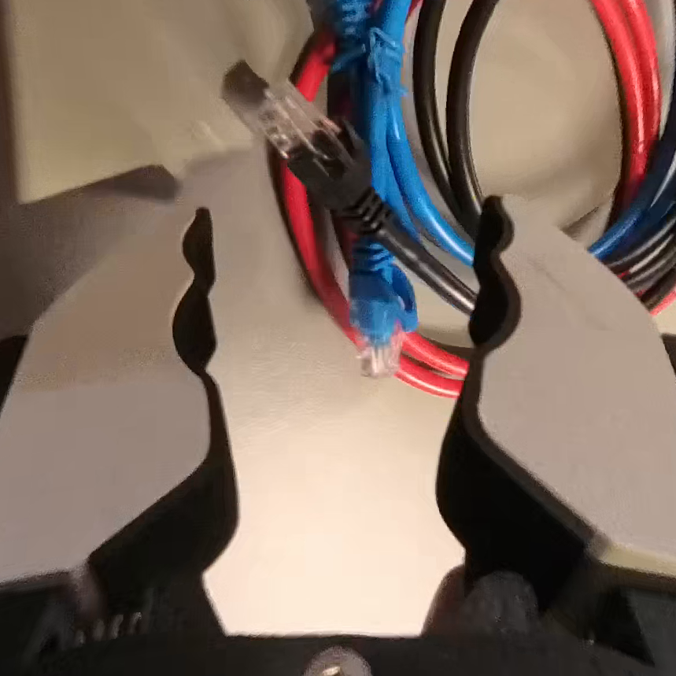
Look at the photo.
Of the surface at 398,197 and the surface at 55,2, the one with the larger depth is the surface at 398,197.
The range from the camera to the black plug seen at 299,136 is 12.9 centimeters.
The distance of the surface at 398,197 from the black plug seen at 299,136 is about 3.5 centimeters.
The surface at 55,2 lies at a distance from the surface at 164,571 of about 11.2 centimeters.
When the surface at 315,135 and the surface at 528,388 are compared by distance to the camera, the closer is the surface at 528,388.
